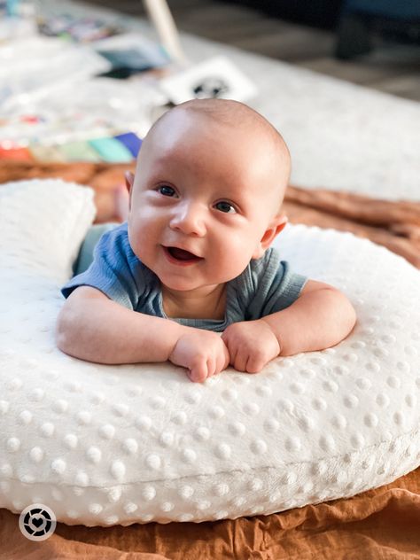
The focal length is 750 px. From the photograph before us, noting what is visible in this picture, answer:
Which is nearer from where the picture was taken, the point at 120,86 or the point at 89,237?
the point at 89,237

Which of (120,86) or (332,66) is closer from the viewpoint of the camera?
(120,86)

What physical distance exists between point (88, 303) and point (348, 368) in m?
0.32

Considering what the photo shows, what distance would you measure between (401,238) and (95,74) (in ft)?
4.31

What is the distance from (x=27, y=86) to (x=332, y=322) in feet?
5.52

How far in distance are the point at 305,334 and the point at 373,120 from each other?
1.81m

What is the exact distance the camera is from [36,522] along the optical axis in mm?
817

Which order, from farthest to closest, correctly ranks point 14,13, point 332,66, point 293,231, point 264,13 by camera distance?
point 264,13
point 332,66
point 14,13
point 293,231

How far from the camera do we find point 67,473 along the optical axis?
78cm

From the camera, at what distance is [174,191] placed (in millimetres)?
876

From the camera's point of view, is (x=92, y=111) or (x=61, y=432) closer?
(x=61, y=432)

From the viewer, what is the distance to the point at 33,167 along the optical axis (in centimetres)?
170

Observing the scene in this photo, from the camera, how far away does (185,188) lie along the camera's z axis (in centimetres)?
86

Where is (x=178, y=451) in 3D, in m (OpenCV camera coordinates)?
(-0.03, 0.18, 0.80)

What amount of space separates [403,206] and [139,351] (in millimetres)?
902

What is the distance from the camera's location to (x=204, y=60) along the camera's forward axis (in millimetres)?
3061

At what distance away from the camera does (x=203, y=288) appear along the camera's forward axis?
976 millimetres

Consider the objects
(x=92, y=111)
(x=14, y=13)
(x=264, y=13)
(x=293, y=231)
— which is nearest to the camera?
(x=293, y=231)

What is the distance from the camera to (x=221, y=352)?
0.88 metres

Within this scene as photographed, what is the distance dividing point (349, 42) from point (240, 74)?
71 centimetres

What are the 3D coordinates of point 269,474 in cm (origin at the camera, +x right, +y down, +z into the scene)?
(6, 21, 81)

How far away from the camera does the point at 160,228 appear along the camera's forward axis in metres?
0.86

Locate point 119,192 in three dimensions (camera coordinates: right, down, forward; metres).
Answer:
(-0.18, -0.17, 1.50)
